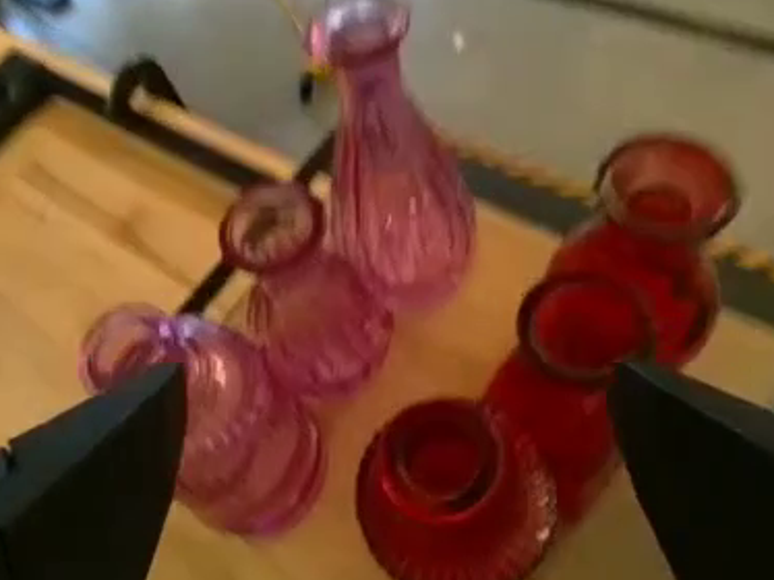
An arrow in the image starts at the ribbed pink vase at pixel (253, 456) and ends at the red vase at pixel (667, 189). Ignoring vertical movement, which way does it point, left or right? right
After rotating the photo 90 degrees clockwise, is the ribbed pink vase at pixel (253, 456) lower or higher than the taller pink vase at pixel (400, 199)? higher
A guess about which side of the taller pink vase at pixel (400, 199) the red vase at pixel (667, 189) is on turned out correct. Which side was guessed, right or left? right
